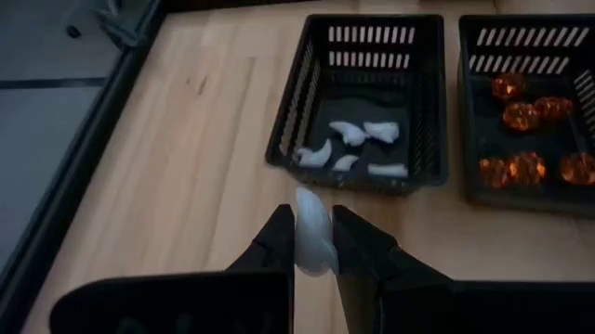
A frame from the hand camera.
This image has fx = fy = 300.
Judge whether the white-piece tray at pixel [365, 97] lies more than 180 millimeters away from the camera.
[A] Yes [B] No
[A] Yes

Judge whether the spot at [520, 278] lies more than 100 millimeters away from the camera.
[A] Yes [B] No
[A] Yes

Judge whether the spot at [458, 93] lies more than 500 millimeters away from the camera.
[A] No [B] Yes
[A] No

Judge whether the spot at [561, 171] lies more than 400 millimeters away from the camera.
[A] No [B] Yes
[A] No

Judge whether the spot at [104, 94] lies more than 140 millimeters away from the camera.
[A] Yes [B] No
[A] Yes

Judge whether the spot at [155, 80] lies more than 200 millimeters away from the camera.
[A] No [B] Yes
[B] Yes

